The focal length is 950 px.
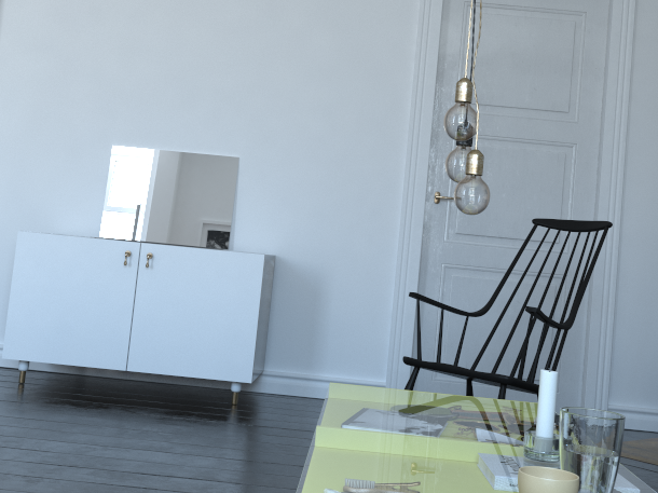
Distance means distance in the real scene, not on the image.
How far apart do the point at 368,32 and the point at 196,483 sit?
289 centimetres

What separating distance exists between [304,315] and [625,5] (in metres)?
2.42

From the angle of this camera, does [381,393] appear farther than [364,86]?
Yes

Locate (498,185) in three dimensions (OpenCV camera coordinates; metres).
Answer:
(0.93, -0.34, 5.15)

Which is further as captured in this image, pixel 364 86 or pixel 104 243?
pixel 364 86

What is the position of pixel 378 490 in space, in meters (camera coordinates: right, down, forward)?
(0.39, 1.91, 7.66)

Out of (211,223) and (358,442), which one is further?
(358,442)

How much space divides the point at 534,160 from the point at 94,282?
7.86 ft

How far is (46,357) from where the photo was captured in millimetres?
4616

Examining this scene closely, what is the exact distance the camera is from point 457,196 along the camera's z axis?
1.91 meters

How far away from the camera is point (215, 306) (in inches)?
181

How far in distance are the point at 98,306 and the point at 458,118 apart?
3050 mm

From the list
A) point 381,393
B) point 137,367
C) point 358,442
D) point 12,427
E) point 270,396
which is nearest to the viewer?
point 12,427

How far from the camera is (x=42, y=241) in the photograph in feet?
15.2

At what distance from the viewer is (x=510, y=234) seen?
5144mm

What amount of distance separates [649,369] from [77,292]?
2.97m

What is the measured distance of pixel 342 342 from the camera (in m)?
5.12

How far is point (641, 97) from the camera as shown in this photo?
5.07 meters

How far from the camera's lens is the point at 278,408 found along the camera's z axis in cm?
468

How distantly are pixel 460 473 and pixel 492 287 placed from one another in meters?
2.85

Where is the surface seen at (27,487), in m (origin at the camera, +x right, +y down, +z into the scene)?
(-0.88, 0.70, 2.85)

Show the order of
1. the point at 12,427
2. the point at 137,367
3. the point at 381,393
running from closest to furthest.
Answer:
the point at 12,427, the point at 137,367, the point at 381,393

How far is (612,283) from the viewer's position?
5.04m
